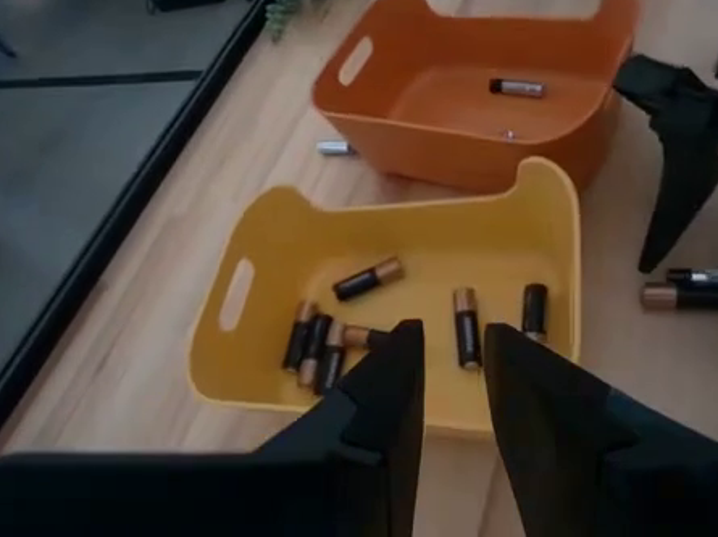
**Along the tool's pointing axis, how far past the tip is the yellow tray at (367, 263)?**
Approx. 24.4 cm.

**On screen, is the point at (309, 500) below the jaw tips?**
Yes.

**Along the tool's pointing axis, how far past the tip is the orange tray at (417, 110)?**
Approx. 35.8 cm.

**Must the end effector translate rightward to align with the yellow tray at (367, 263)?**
No.

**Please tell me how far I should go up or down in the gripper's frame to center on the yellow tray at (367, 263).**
Down: 7.7 cm.

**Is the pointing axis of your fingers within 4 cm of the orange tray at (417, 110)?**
Yes.

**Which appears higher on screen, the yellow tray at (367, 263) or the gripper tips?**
The yellow tray at (367, 263).

